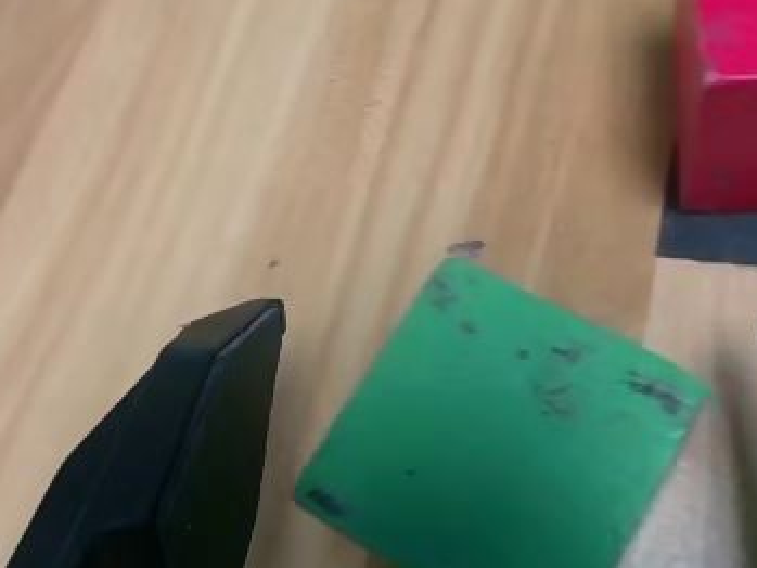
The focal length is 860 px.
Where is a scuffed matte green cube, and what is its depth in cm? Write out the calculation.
Location: (499, 454)
Edge pixels: (364, 378), (636, 524)
Apparent span = sqrt((636 - 364)^2 + (524 - 378)^2) = 309 px
Physical span: about 3.9 cm
Distance from the camera = focal length * physical span / apparent span = 860 * 3.9 / 309 = 10.9 cm
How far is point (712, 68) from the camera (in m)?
0.128
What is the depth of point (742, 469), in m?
0.142
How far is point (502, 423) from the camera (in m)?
0.108
